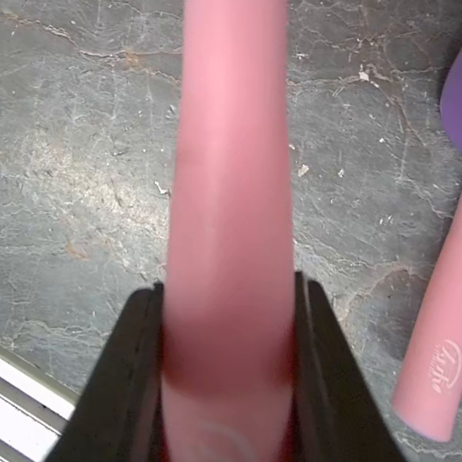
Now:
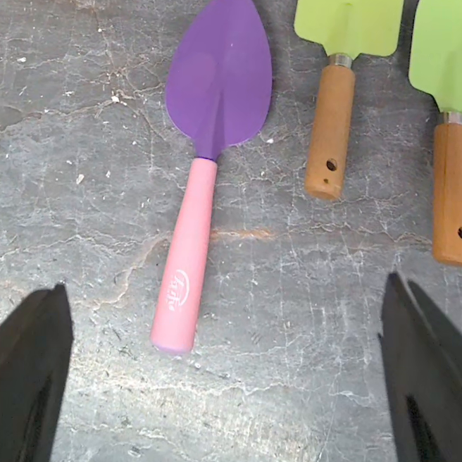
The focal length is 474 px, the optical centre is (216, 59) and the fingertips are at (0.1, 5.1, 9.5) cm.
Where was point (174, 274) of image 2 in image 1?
[441, 344]
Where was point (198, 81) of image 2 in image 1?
out of view
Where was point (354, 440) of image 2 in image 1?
out of view
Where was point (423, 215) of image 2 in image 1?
out of view
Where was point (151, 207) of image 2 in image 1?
[392, 227]
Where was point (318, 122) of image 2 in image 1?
out of view
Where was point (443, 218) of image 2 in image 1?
out of view
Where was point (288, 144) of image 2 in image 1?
out of view
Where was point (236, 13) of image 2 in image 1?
out of view
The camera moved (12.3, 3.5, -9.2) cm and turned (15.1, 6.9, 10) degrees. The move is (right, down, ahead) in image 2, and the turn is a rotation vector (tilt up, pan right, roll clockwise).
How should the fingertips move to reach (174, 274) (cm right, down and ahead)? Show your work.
Match in image 1: (441, 344)
Lens distortion: small
Without the rotation = (441, 344) rotated by (-15.1, -6.9, -10) degrees = (476, 474)
Disparity in x = 476 - 174 = 302 px
Pixels from centre = 476 - 216 = 260 px
Depth = (focal length * move right - pixels from centre * move ahead) / disparity = (474 * 12.3 - 260 * (-9.2)) / 302 = (5830.2 - (-2392)) / 302 = 8222.2 / 302 = 27.2 cm
Right of the camera ≈ -2.4 cm
Down from the camera ≈ 11.5 cm
From the fingertips = (right, down, depth) - fingertips = (-2.4, 11.5, 27.2) - (0.1, 5.1, 9.5) = (-2.5, 6.4, 17.7) cm
Between the fingers? no
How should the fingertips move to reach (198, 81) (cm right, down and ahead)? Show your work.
Match in image 1: out of view, so can't triangulate
Estimated depth ≈ 32.5 cm
Right of the camera = (x - centre x) * depth / focal length = (198 - 216) * 32.5 / 474 = -1.2 cm
Down from the camera = (y - centre y) * depth / focal length = (81 - 59) * 32.5 / 474 = 1.5 cm
From the fingertips = (right, down, depth) - fingertips = (-1.2, 1.5, 32.5) - (0.1, 5.1, 9.5) = (-1.3, -3.6, 23.0) cm
Between the fingers? no
